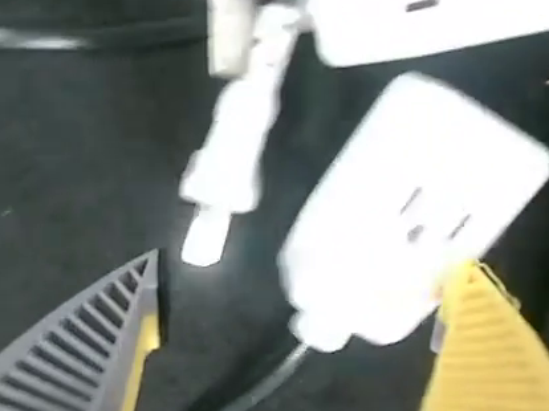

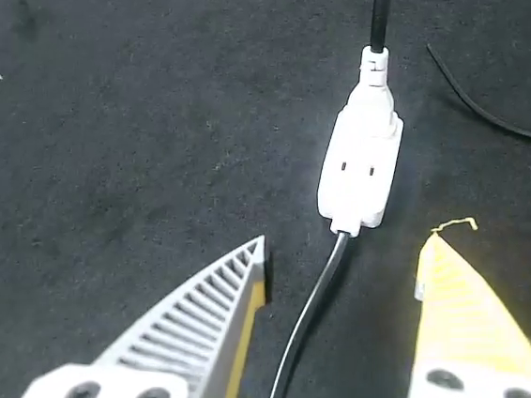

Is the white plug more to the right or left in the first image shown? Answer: right
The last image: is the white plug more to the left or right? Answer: right
